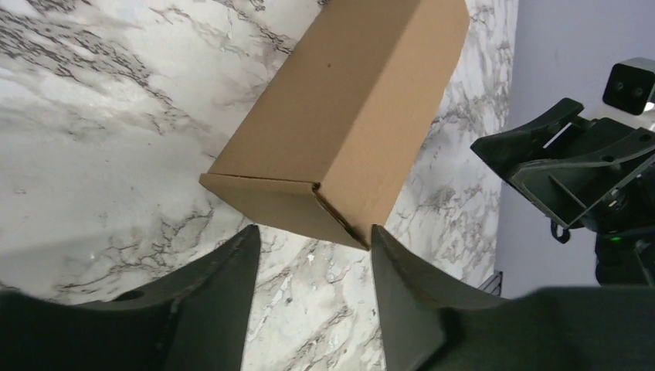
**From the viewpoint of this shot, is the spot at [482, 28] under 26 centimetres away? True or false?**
False.

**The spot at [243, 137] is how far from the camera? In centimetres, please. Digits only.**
19.2

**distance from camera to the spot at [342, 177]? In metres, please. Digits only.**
0.140

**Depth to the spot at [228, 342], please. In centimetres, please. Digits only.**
10.0

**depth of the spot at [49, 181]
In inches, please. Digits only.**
5.4

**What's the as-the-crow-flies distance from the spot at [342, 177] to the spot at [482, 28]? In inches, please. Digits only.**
20.8

